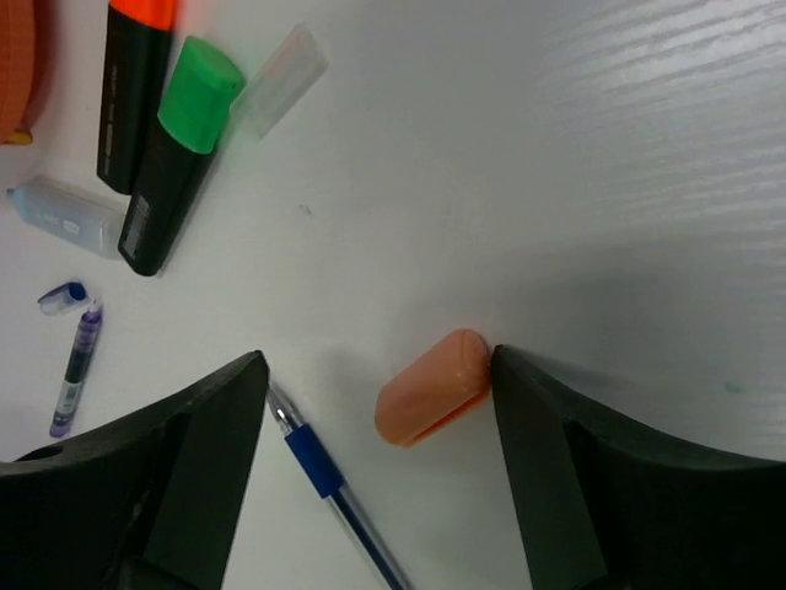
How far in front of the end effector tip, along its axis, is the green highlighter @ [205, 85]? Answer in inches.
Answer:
3.5 inches along the approach axis.
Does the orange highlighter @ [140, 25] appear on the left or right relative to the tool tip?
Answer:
Should be left.
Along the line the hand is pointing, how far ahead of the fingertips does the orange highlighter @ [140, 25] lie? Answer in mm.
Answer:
Approximately 117 millimeters.
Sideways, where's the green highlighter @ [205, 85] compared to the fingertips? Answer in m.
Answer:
That's 0.063 meters to the left.
